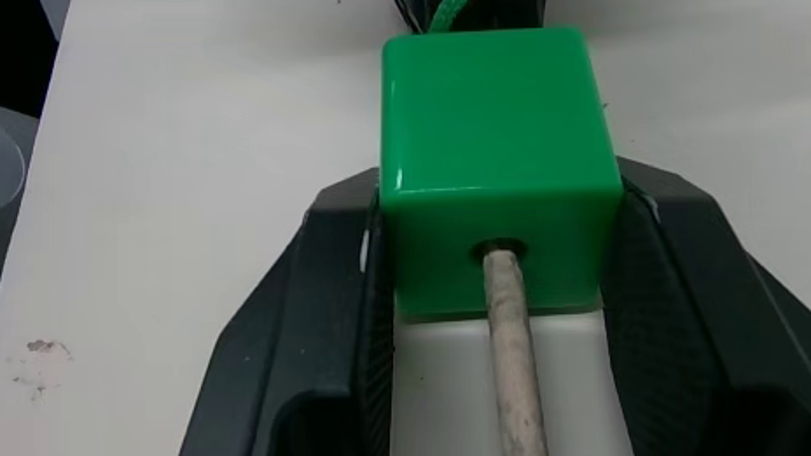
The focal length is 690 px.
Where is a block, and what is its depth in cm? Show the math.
Position in the image: (497, 140)
Endpoints: (380, 180), (615, 163)
Span in pixels = √((615 − 380)² + (180 − 163)²) = 236 px
Real span ≈ 2.8 cm
Depth = focal length × real span ÷ span in pixels = 690 × 2.8 ÷ 236 = 8.2 cm
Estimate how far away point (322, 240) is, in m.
0.075
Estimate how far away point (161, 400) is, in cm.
9.8
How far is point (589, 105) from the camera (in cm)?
8.6
